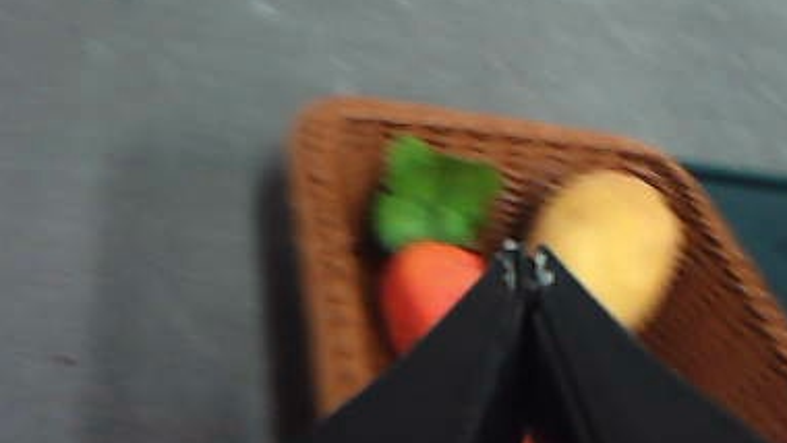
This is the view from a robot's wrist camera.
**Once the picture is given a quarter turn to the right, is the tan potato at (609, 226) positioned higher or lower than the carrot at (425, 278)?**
lower

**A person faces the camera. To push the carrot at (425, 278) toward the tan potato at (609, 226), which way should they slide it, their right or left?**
left

